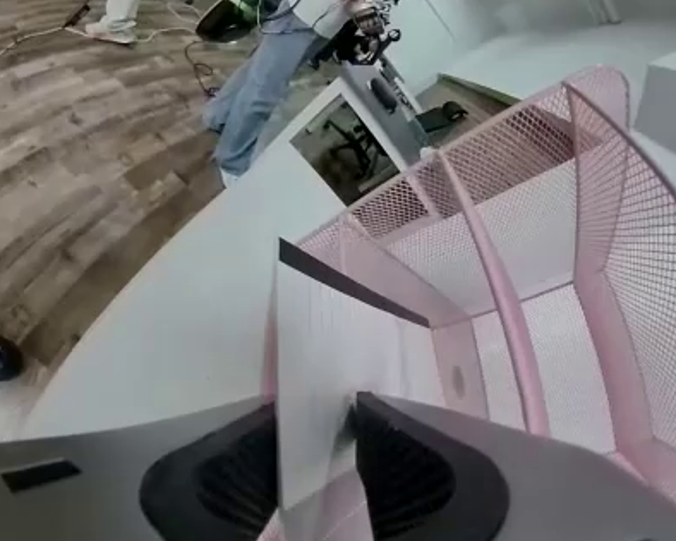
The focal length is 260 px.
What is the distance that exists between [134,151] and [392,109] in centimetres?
118.4

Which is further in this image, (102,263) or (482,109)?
(482,109)

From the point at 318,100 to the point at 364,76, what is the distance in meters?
0.348

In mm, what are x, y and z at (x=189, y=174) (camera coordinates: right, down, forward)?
(-697, -456, 1067)

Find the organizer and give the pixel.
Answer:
(596, 224)

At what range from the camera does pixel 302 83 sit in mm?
2570

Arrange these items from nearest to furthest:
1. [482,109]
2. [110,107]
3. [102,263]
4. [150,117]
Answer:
[102,263] < [110,107] < [150,117] < [482,109]

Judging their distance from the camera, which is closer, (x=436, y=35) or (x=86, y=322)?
(x=86, y=322)

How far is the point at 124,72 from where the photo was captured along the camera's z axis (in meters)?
0.896

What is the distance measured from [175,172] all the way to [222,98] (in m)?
0.487

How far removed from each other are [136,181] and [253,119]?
0.574 metres

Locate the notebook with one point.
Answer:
(321, 378)

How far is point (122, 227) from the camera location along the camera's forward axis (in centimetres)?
76.8

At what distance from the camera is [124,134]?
847mm

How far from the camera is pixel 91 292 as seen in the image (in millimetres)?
631

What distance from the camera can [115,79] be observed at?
2.794 ft

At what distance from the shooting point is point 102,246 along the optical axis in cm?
69.3

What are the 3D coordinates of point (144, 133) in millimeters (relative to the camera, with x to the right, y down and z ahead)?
(-888, -640, 930)

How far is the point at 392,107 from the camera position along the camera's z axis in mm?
1081
